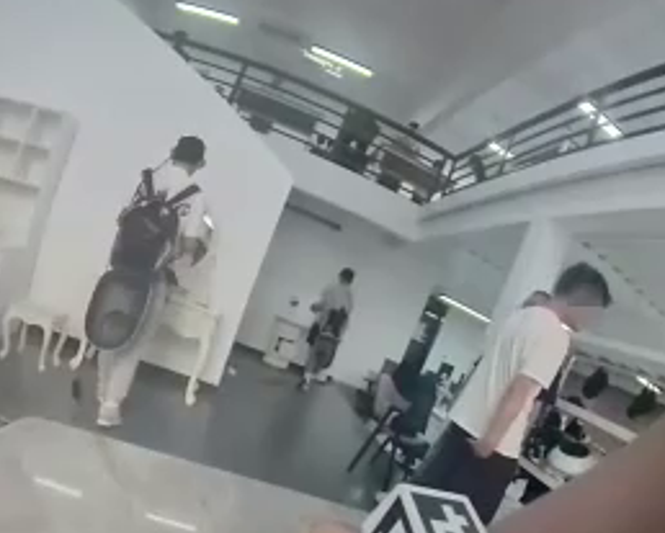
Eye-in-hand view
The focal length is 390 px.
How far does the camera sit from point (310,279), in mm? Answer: Depth: 5514 millimetres.
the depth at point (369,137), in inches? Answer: Its depth is about 207.0 inches.
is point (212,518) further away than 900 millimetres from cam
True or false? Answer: False.
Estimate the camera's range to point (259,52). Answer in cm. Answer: I'd say 730.7 centimetres.
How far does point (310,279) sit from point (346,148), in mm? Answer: The distance is about 1778 millimetres.
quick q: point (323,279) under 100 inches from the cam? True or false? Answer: False.
